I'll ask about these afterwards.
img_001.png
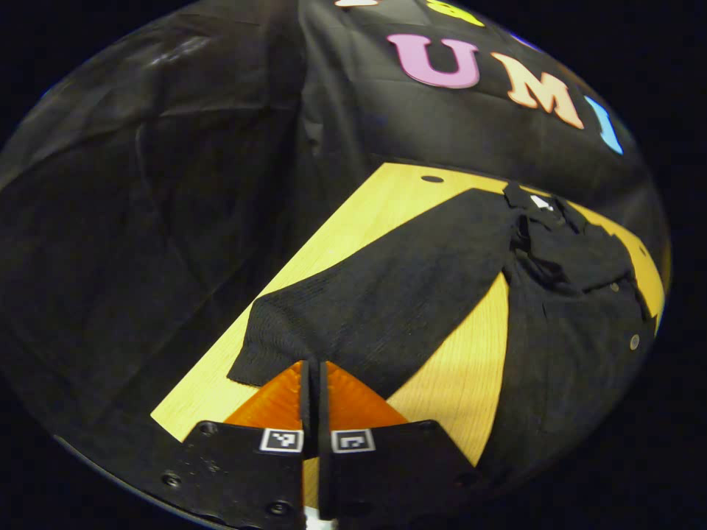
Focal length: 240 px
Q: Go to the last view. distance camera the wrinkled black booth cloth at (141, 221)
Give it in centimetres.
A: 21.4
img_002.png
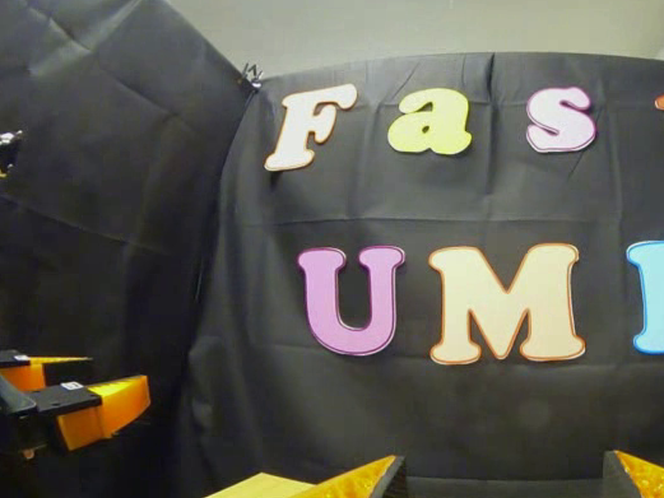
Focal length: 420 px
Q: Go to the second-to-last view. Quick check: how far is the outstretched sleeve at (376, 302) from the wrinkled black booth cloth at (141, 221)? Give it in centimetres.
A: 32.2
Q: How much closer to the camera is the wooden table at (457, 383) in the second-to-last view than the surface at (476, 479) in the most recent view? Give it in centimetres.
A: 65.2
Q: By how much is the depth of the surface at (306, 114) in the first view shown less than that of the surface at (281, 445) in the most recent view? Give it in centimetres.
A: 38.5
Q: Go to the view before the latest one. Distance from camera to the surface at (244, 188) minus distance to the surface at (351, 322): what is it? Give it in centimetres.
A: 25.0
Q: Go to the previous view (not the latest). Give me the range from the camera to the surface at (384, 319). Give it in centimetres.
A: 16.7
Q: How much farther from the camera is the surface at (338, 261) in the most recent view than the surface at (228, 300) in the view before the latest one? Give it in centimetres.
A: 66.3
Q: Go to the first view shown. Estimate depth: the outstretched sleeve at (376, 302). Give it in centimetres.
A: 17.9
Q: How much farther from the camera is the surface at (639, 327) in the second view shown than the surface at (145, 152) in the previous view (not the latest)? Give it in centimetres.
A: 52.9
